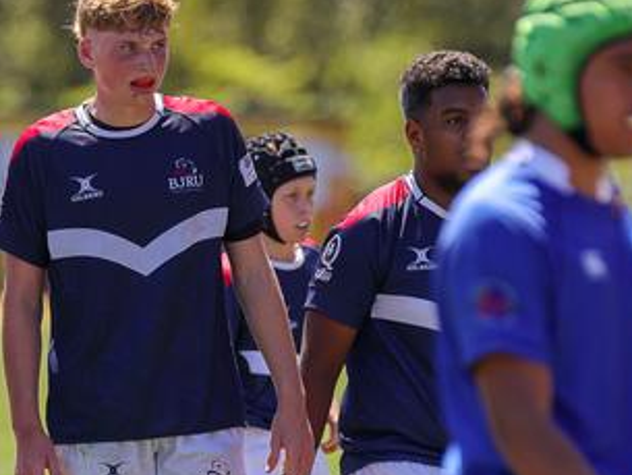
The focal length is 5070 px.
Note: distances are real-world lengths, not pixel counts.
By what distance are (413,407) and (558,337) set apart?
583cm

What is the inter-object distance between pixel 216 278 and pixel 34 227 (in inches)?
23.5

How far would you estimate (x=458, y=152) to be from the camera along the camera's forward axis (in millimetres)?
15880

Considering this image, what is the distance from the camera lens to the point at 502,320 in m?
9.85

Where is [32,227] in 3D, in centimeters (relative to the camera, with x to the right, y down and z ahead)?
(-86, -3, 1531)

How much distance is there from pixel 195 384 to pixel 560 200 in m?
5.22

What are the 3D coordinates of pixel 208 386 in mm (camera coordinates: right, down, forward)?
(-327, 453, 15385)

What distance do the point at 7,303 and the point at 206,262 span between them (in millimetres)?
625

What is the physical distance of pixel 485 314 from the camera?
987 cm

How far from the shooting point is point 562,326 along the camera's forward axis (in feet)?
32.9

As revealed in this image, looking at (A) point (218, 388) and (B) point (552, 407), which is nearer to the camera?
(B) point (552, 407)

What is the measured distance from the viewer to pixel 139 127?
50.2ft

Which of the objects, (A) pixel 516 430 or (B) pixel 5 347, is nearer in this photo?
(A) pixel 516 430

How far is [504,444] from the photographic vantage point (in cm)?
982

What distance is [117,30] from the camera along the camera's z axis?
596 inches

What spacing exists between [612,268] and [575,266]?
0.17m

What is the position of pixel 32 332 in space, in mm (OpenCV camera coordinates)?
(-859, 288, 15332)

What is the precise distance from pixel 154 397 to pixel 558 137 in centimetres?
504

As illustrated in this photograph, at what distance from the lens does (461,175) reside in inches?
627

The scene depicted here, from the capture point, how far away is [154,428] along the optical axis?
15.2m
